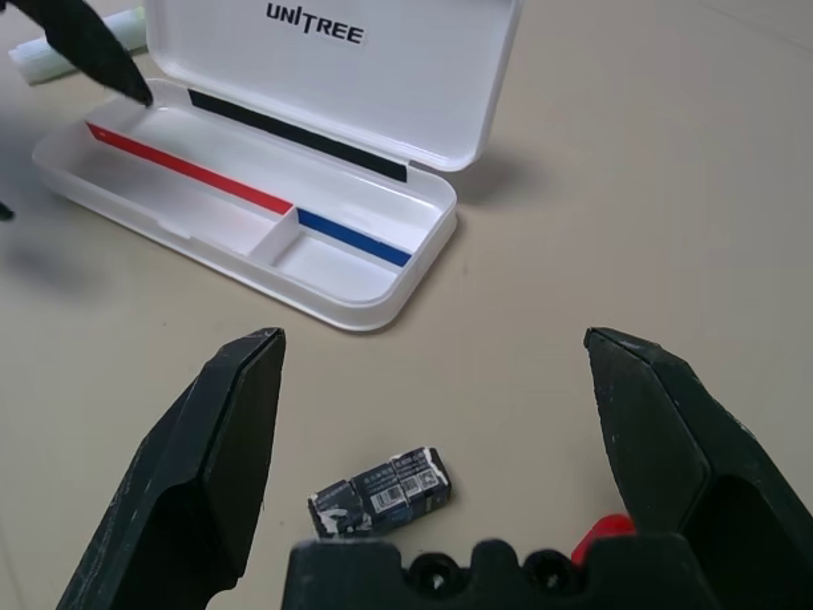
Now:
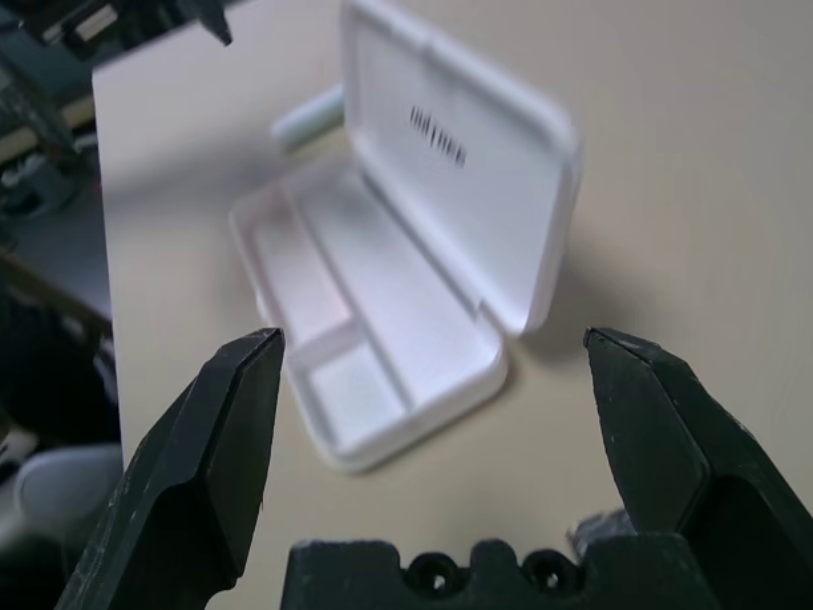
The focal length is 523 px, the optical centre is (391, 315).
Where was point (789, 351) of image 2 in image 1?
[521, 326]
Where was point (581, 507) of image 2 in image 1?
[323, 482]
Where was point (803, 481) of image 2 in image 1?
[519, 443]
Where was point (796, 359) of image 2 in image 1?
[525, 334]
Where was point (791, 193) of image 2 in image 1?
[536, 186]
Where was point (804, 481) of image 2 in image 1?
[520, 443]
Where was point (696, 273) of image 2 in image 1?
[453, 251]
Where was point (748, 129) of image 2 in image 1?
[509, 125]
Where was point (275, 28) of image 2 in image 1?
out of view
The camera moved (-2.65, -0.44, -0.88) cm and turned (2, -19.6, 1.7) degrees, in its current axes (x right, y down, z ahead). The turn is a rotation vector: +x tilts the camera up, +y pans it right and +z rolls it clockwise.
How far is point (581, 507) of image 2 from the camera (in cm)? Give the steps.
Same point in image 1: (323, 482)
Lens distortion: small
With the camera's turn undone = (323, 482) rotated by (-2, 19.6, -1.7) degrees = (510, 505)
Parallax in x = 510 - 581 = -71 px
Pixels from centre = 510 - 391 = 119 px
Depth = (focal length · move right - pixels from centre · move ahead) / parallax = (523 · (-2.65) - 119 · (-0.88)) / (-71) = (-1385.95 - (-104.72)) / (-71) = -1281.23 / (-71) = 18.0 cm
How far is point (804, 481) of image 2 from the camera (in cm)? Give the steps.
Same point in image 1: (520, 443)
Lens distortion: too large to triangulate
Depth by eye ≈ 16.0 cm
